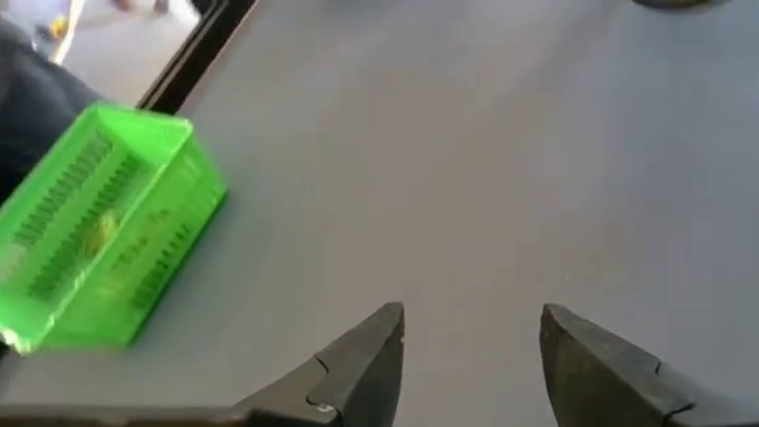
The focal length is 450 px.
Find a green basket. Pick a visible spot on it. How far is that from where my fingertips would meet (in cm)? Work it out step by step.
Where the fingertips would meet: at (472, 329), depth ≈ 11.0 cm
Green basket: at (99, 224), depth ≈ 30.6 cm
Forward = object depth - fingertip depth = 30.6 - 11.0 = 19.6 cm
Right of the fingertips ≈ -24.0 cm
Down from the fingertips ≈ -3.8 cm
Distance = sqrt(forward^2 + right^2 + down^2) = sqrt(19.6^2 + (-24.0)^2 + (-3.8)^2) = 31.2 cm
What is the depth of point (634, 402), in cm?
6.4
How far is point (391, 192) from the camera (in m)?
0.28
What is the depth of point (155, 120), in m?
0.29
